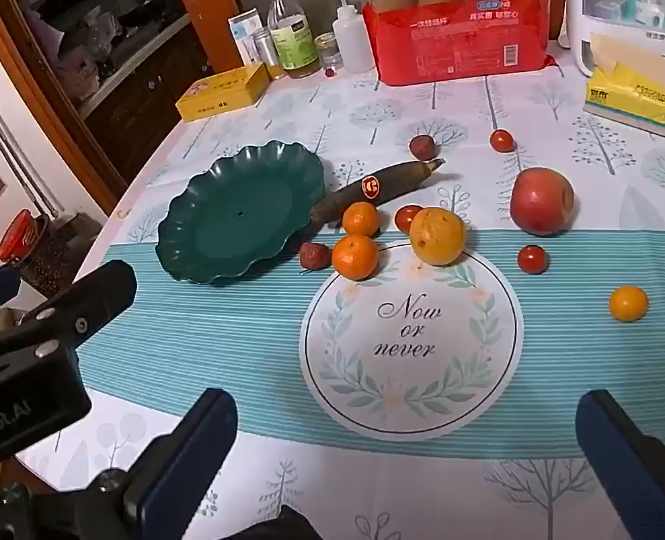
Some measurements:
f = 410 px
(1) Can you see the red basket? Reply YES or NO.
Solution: NO.
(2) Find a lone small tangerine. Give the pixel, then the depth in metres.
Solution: <629, 303>, 0.28 metres
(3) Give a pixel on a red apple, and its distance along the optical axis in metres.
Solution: <541, 202>, 0.33 metres
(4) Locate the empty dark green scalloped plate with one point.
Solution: <241, 214>
